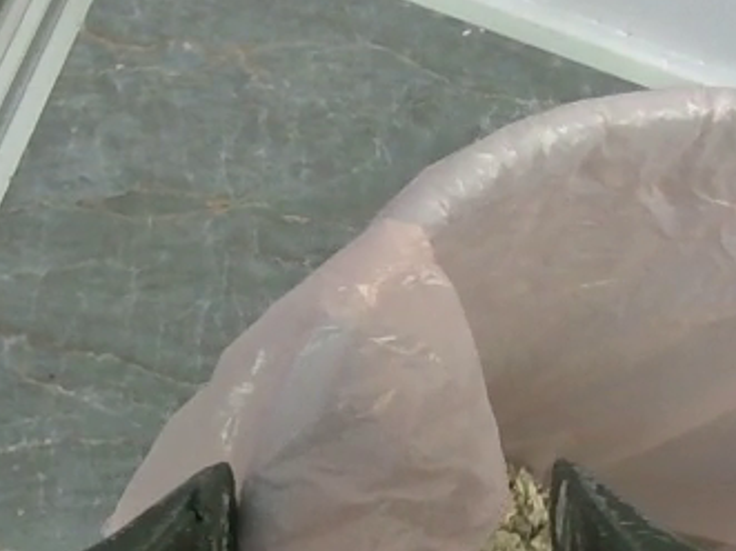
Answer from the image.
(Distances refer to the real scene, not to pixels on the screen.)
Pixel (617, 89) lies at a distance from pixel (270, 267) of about 25.9 cm.
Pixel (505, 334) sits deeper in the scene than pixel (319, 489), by 13.4 cm.
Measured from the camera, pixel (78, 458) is 40.3 cm away.
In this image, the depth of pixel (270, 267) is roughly 46.3 cm.
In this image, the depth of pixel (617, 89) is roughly 56.4 cm.
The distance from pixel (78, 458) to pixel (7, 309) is 8.2 cm.
